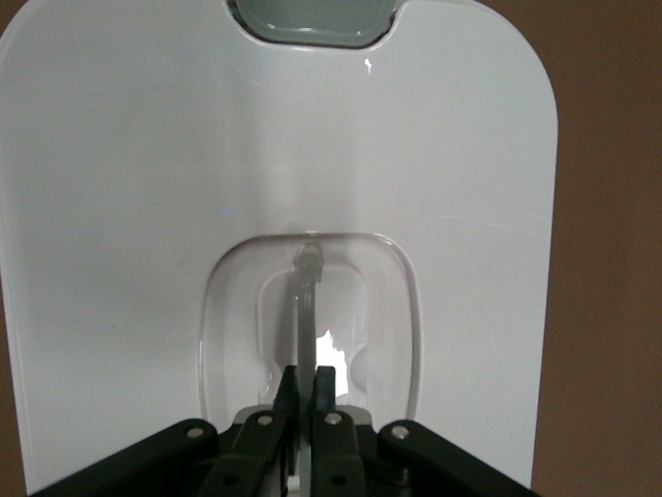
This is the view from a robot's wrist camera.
For point [626, 119] versus the handle near [307, 301], the deeper object is point [626, 119].
Point [405, 93] lies at roughly 164 mm from the camera.
Point [251, 295] appears at a camera distance of 168 mm.
The depth of point [281, 169] is 162 mm.
The camera is separated from point [382, 312] by 178 mm.
